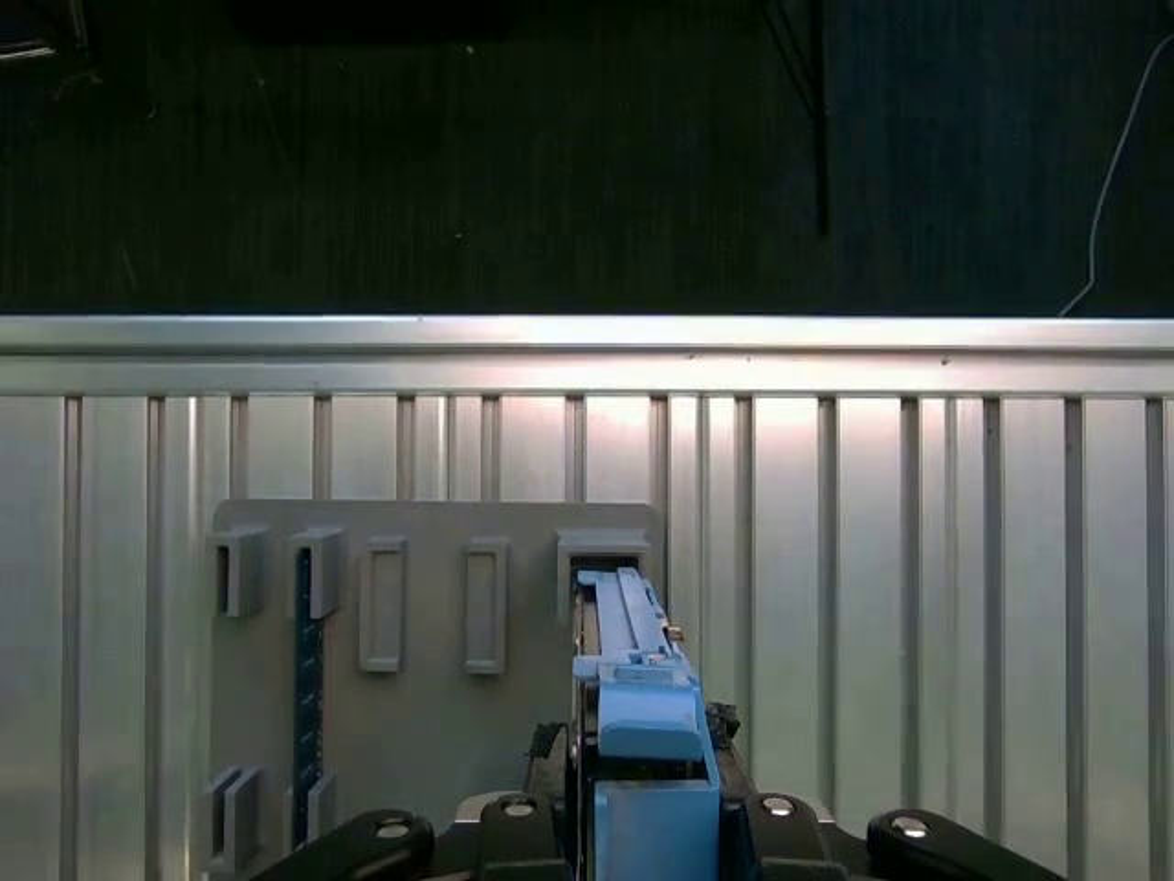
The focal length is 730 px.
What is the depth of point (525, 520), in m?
0.332
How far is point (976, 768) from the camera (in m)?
0.340
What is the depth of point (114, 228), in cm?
116.1
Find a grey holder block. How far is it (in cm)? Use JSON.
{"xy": [487, 555], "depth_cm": 32.4}
